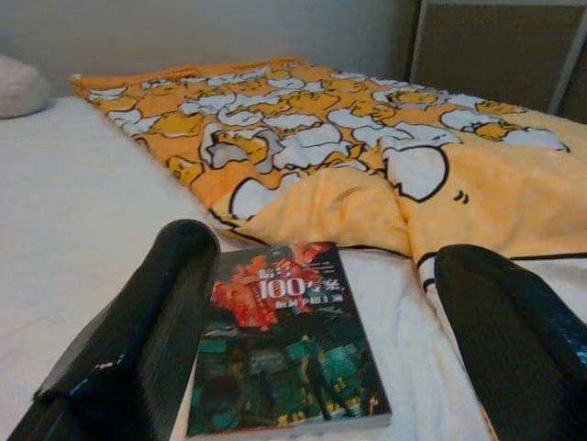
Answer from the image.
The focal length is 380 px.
- the spot at pixel (290, 88) depth value (mm): 964
- measured depth of the spot at pixel (495, 224) (mm): 390
- camera proximity the spot at pixel (181, 289) vs the spot at pixel (254, 77): spot at pixel (181, 289)
- the spot at pixel (276, 308) camera distance (mm): 338
